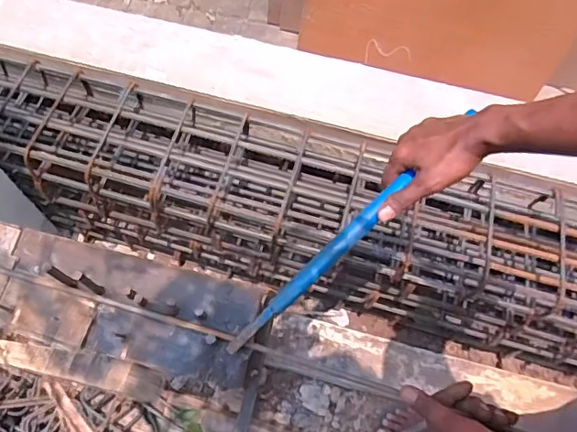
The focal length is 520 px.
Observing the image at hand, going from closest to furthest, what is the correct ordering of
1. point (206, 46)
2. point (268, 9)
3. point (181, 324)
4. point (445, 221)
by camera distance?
point (181, 324) < point (445, 221) < point (206, 46) < point (268, 9)

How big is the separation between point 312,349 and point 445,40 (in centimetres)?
108.7

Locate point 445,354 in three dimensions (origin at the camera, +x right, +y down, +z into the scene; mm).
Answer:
(397, 352, 1389)

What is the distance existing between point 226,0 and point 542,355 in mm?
1681

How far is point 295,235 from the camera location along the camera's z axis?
1.057m

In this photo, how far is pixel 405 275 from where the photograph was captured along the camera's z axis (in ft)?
3.446

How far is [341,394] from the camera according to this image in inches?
54.32

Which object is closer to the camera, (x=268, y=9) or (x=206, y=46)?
(x=206, y=46)

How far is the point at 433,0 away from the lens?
1567 millimetres

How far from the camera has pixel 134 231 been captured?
51.98 inches

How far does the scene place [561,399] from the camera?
53.66 inches

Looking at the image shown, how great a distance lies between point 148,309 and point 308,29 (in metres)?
1.251

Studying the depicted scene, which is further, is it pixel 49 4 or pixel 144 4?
pixel 144 4

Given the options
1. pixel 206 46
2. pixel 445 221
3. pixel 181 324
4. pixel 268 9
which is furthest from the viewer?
pixel 268 9

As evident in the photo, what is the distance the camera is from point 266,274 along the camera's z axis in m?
1.293

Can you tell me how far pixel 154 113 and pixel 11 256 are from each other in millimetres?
682

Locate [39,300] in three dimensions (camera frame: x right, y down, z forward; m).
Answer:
(-0.302, 0.103, 0.615)

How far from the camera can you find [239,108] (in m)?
1.153

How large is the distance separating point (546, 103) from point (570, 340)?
786 mm

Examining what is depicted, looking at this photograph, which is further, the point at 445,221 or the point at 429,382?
the point at 429,382

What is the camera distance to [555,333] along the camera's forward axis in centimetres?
115.5

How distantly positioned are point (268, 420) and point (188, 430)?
0.200 m

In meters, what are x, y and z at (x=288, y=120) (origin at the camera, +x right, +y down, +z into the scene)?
(0.000, -0.213, 1.148)
